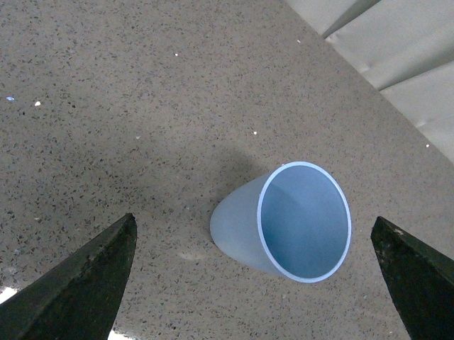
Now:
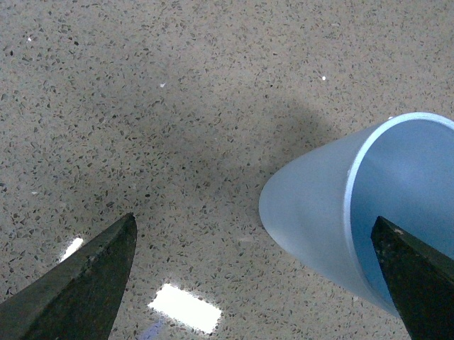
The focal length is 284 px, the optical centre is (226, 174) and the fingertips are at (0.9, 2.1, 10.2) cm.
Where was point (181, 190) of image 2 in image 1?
[151, 215]
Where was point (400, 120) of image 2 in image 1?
[287, 166]
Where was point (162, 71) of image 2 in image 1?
[138, 127]
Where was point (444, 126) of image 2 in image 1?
[316, 170]
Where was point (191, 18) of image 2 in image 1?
[159, 89]
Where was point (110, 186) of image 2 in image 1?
[97, 213]
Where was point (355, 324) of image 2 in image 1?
[285, 315]
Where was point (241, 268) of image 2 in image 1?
[197, 274]
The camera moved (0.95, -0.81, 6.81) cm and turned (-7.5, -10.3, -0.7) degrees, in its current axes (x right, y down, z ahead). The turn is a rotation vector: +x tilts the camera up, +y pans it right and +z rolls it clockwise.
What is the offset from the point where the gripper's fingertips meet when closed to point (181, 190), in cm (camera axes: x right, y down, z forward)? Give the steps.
Match in image 1: (151, 215)
Lens distortion: small
With the camera's turn undone = (151, 215) rotated by (7.5, 10.3, 0.7) degrees = (204, 176)
Shift in x = 204 - 181 = 23 px
Pixels from centre = 204 - 226 = -22 px
Depth = (focal length * move right - pixels from centre * move ahead) / shift = (284 * 0.95 - (-22) * 6.81) / 23 = (269.8 - (-149.82)) / 23 = 419.62 / 23 = 18.2 cm
Right of the camera = (x - centre x) * depth / focal length = (181 - 226) * 18.2 / 284 = -2.9 cm
Down from the camera = (y - centre y) * depth / focal length = (190 - 174) * 18.2 / 284 = 1.0 cm
From the fingertips = (right, down, depth) - fingertips = (-2.9, 1.0, 18.2) - (0.9, 2.1, 10.2) = (-3.8, -1.1, 8.0) cm
Between the fingers? no
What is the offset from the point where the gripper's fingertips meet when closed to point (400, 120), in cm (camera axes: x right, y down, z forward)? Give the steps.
Match in image 1: (287, 166)
Lens distortion: small
With the camera's turn undone = (287, 166) rotated by (7.5, 10.3, 0.7) degrees = (345, 128)
Shift in x = 345 - 400 = -55 px
Pixels from centre = 345 - 226 = 119 px
Depth = (focal length * move right - pixels from centre * move ahead) / shift = (284 * 0.95 - 119 * 6.81) / (-55) = (269.8 - 810.39) / (-55) = -540.59 / (-55) = 9.8 cm
Right of the camera = (x - centre x) * depth / focal length = (400 - 226) * 9.8 / 284 = 6.0 cm
Down from the camera = (y - centre y) * depth / focal length = (120 - 174) * 9.8 / 284 = -1.9 cm
From the fingertips = (right, down, depth) - fingertips = (6.0, -1.9, 9.8) - (0.9, 2.1, 10.2) = (5.1, -4.0, -0.4) cm
Between the fingers? no
